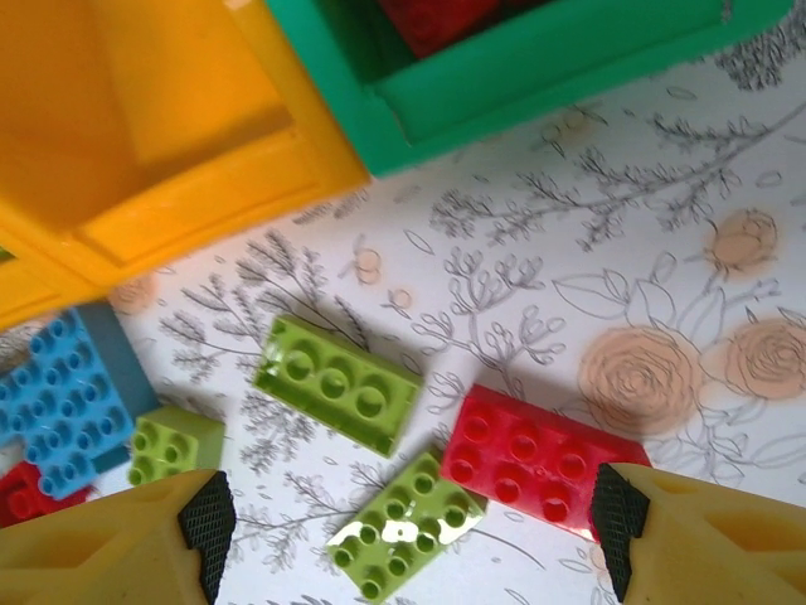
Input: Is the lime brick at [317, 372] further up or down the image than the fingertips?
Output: up
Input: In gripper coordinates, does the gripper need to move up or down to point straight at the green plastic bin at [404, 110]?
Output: up
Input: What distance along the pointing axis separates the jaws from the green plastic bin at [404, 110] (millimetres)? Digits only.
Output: 83
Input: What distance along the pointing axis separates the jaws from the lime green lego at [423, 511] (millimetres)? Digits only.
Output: 65
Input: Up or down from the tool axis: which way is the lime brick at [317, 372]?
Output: down
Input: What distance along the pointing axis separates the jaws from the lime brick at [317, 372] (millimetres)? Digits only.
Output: 94
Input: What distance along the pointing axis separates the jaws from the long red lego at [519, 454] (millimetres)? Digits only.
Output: 56
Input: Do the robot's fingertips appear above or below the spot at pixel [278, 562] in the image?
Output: above
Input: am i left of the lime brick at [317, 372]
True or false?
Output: false
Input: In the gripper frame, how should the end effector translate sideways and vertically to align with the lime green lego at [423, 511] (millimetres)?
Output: right by 6; down by 78
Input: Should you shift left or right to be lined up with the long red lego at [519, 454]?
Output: right
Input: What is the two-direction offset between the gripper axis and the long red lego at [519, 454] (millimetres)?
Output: right by 37; down by 43
